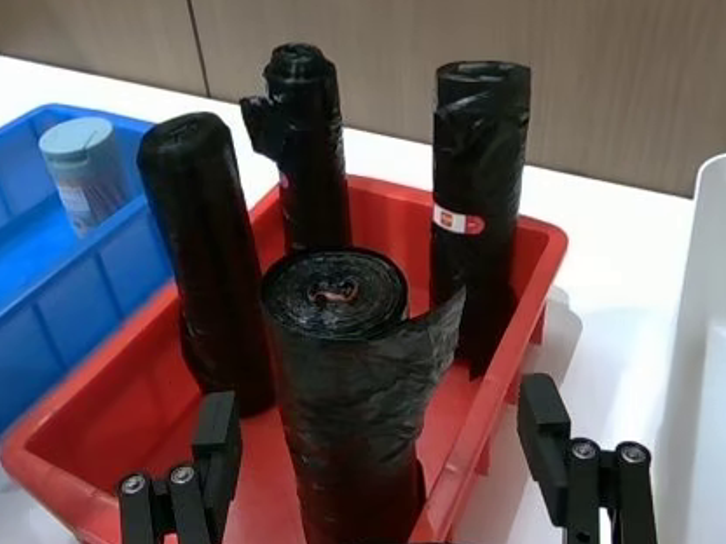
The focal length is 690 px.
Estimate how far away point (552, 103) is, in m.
0.524
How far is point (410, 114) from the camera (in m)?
0.593
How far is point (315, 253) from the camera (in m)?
0.224
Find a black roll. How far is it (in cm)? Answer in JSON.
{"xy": [185, 154], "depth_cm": 28.3}
